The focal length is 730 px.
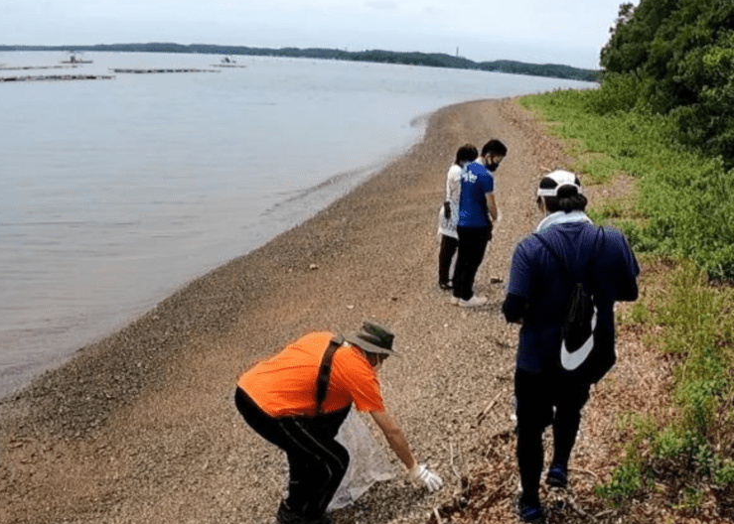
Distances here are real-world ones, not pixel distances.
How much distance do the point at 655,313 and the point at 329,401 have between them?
14.3ft

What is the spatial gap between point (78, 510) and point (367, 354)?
3.04 metres

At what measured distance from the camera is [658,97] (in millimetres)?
22447

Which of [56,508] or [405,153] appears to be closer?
[56,508]

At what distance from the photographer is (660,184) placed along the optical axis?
1313 cm

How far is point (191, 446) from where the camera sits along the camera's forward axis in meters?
6.84

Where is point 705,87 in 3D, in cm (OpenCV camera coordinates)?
(668, -343, 1462)

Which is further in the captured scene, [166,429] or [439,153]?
[439,153]

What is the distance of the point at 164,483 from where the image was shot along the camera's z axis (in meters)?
6.19

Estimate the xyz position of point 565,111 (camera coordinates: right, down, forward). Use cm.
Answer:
(870, -658, 3238)

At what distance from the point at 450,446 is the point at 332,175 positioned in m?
20.9

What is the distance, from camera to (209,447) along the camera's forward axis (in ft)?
22.1

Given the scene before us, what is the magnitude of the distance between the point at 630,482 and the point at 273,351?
5576 mm

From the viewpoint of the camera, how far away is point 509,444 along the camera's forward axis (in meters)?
5.66

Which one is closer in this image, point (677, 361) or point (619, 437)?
point (619, 437)

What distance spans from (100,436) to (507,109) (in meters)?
38.3

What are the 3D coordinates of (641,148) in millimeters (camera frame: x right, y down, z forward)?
(6534, -2704, 17598)

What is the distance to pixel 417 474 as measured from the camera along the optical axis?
498cm

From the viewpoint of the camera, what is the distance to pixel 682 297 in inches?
294

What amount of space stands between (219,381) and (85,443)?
5.73ft

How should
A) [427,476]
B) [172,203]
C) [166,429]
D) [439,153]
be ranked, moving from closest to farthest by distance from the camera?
1. [427,476]
2. [166,429]
3. [172,203]
4. [439,153]

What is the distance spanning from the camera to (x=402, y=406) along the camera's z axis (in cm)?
671

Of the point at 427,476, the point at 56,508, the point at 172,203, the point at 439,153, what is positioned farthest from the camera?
the point at 439,153
